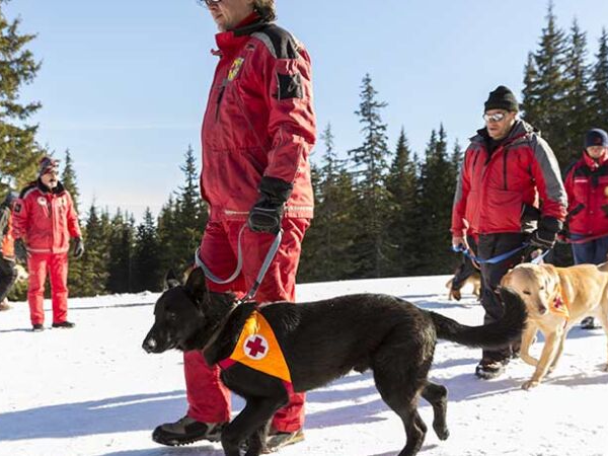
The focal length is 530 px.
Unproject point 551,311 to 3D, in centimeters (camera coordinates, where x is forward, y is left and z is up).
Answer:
(432, -204, -69)

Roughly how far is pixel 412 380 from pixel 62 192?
723cm

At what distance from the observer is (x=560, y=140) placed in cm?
4177

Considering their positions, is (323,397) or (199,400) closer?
(199,400)

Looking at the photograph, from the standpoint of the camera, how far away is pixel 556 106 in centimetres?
4220

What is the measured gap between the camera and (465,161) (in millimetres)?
5185

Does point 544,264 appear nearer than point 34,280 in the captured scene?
Yes

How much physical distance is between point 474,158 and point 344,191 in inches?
1508

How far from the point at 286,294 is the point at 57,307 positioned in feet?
20.0

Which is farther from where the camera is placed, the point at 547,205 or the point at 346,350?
the point at 547,205

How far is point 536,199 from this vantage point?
15.9 feet

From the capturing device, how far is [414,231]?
150 ft

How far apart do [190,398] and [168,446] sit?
289 mm

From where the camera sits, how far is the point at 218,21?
3301mm

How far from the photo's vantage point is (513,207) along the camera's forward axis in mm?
4705

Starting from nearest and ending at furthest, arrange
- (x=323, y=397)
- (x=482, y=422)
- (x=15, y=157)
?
(x=482, y=422) < (x=323, y=397) < (x=15, y=157)

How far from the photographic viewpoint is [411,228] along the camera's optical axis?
45.7 meters

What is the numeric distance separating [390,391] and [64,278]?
664 centimetres

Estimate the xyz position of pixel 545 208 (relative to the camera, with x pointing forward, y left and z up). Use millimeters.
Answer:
(4531, -2082, 170)

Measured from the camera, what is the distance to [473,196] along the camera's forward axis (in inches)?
197

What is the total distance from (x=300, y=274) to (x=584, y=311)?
37609 mm

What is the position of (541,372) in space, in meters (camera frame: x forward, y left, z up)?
(4.26, -1.92, -1.17)

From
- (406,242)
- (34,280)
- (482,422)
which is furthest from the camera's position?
(406,242)
